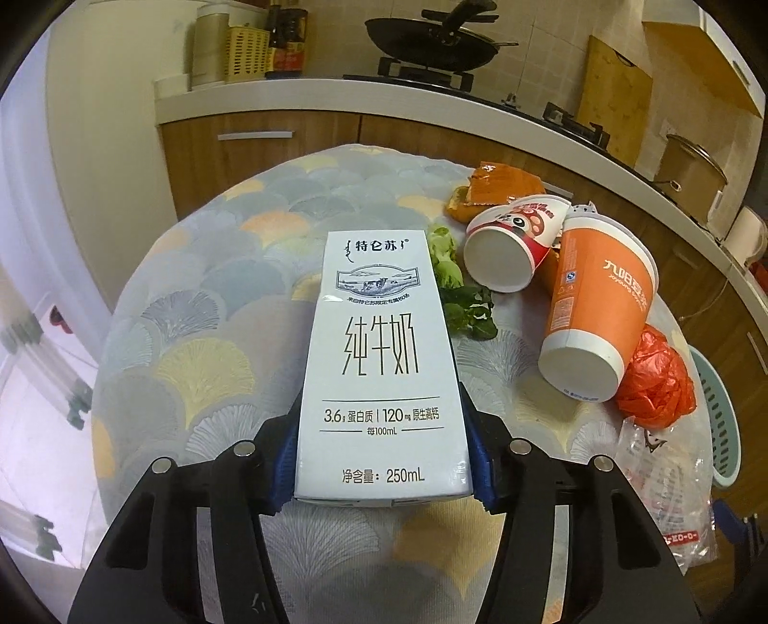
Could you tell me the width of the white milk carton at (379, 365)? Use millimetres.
52 millimetres
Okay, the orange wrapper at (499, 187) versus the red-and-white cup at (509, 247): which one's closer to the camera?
the red-and-white cup
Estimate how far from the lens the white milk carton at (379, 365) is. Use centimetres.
10.1 centimetres
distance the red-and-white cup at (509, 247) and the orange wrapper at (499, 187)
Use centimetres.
10.5 centimetres
